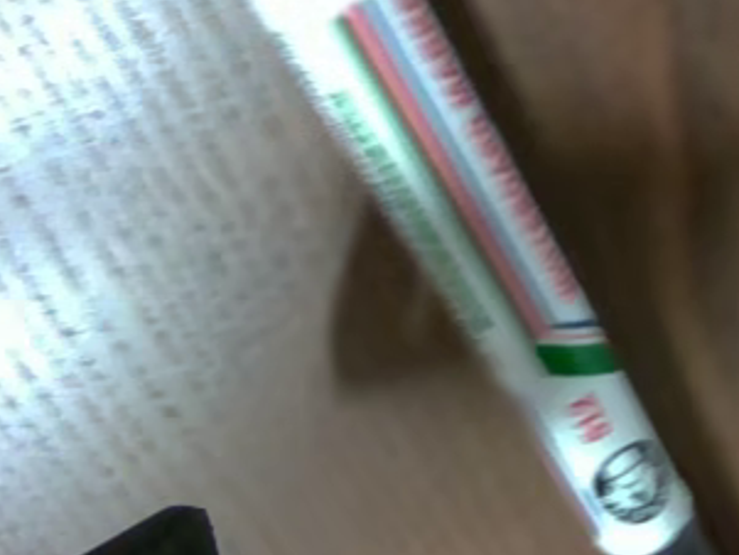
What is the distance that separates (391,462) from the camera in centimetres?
12.6

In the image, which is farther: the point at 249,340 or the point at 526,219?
the point at 249,340

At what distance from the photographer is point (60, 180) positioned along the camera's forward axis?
0.365ft

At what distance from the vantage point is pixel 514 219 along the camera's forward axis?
0.309 feet

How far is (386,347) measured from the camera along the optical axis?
117mm

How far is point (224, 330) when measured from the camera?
118mm

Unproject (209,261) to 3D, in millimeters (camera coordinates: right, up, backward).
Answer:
(-21, 2, -114)

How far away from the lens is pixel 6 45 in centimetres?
10.5

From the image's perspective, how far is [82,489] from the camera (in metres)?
0.13

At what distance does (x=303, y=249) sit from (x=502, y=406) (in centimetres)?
3.7

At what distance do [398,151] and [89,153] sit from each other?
0.04 meters

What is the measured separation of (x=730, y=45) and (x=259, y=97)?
60 mm

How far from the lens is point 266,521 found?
133 millimetres

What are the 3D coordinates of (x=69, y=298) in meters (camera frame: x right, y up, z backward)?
(-0.039, -0.003, -0.118)

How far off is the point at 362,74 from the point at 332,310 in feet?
0.12

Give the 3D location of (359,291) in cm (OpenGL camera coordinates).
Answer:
(-0.1, -0.2, -11.4)

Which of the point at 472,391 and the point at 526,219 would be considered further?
the point at 472,391

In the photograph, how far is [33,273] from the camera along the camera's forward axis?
4.62 inches

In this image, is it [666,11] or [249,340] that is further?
[249,340]
